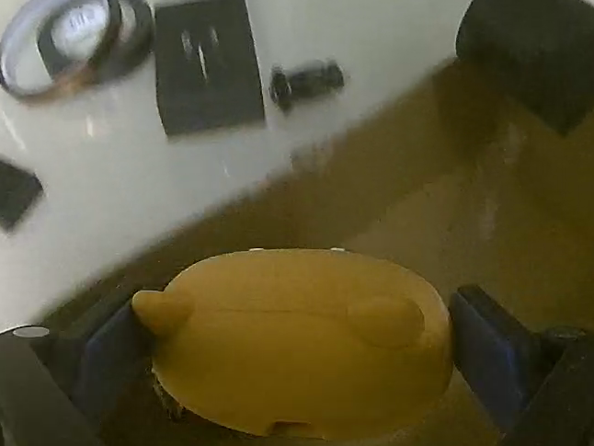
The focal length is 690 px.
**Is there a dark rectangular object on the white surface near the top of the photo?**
Yes, there is a dark rectangular object on the white surface near the top.

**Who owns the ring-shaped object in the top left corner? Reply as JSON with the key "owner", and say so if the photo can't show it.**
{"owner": "can't tell from the photo"}

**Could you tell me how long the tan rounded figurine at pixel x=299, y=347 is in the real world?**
about 2.4 in

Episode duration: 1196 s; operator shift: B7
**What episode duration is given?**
The episode duration given is 1196 s.

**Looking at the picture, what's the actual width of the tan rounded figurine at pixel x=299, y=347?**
about 1.5 in

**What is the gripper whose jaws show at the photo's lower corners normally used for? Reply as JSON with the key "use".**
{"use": "grasping and holding objects"}

